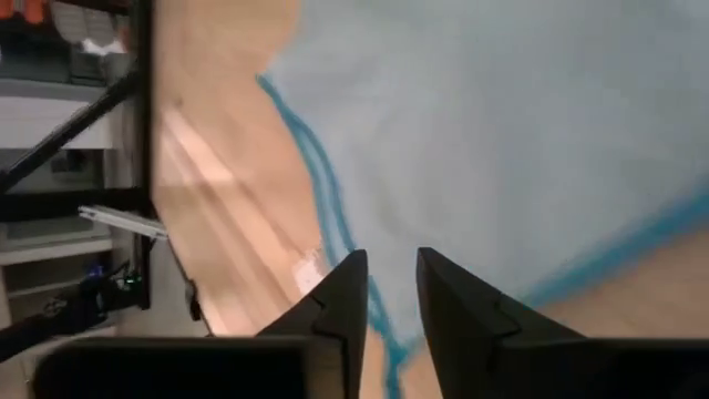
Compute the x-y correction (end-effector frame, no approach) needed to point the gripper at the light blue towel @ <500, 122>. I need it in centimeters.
right: 4.6 / up: 3.6
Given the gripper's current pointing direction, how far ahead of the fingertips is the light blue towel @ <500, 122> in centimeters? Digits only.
4.7
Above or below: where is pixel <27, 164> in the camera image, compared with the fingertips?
above
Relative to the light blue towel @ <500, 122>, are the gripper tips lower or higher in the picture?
lower
